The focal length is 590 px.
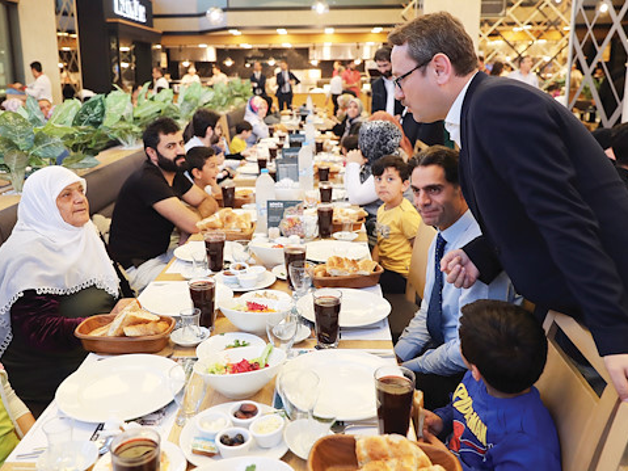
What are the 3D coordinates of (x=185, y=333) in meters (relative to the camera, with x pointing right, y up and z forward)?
(-0.39, -0.30, 1.78)

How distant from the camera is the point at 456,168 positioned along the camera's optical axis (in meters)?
2.28

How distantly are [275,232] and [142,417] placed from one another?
4.79 ft

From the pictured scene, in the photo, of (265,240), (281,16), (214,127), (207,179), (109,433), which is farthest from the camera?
(281,16)

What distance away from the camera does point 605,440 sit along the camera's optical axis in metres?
1.21

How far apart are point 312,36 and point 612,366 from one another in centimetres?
2070

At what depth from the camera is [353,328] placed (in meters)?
1.90

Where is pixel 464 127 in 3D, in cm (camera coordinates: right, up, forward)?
(41, 29, 163)

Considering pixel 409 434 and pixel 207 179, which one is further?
pixel 207 179

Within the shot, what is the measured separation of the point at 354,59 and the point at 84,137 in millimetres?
17740

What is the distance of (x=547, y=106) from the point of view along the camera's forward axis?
4.57 ft

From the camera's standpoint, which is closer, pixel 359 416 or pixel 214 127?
pixel 359 416

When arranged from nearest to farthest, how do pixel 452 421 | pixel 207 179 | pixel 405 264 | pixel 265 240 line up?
pixel 452 421
pixel 265 240
pixel 405 264
pixel 207 179

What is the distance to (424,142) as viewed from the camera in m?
5.08

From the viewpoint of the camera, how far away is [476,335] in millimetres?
1503

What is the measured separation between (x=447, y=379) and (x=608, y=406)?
102 cm

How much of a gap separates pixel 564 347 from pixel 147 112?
473 centimetres

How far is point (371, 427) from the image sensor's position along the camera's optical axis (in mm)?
1359

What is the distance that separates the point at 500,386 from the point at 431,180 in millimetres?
991

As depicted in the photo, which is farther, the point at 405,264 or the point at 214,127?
the point at 214,127

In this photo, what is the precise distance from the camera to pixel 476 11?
8.43m

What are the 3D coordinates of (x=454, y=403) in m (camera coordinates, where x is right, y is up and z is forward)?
(0.40, -0.48, 1.71)

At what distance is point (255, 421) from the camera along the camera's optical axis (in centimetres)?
127
